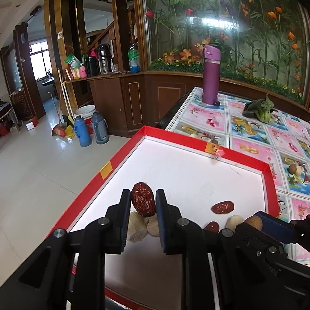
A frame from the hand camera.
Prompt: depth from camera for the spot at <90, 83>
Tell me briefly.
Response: The spot at <90, 83> appears at a camera distance of 135.0cm.

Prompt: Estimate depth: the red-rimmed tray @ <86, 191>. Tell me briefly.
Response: The red-rimmed tray @ <86, 191> lies at roughly 17.0cm from the camera.

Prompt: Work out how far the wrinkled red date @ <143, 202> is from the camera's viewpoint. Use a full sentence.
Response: The distance between the lens and the wrinkled red date @ <143, 202> is 12.1cm.

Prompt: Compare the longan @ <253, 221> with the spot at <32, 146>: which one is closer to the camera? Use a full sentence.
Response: Checking the longan @ <253, 221> against the spot at <32, 146>, the one with less depth is the longan @ <253, 221>.

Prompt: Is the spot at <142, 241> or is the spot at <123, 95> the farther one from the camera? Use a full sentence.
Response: Of the spot at <142, 241> and the spot at <123, 95>, the more remote from the camera is the spot at <123, 95>.

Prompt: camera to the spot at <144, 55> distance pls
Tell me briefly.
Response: The spot at <144, 55> is at a depth of 119.0cm.

